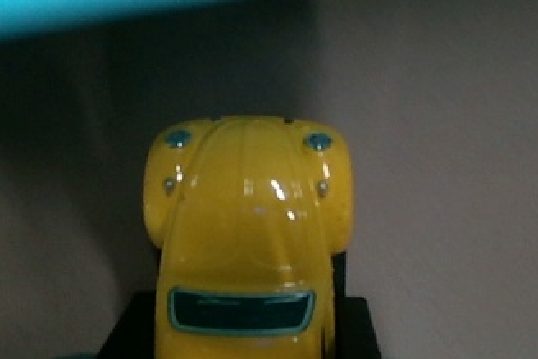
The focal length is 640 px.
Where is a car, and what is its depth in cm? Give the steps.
Position in the image: (241, 318)
Edges: (156, 308), (333, 308)
Apparent size = 333 − 156 = 177 px
Physical size ≈ 3.7 cm
Distance = focal length × physical size ÷ apparent size = 640 × 3.7 ÷ 177 = 13.4 cm
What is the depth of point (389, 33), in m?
0.18
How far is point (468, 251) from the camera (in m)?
0.19
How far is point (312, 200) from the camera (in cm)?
13.6
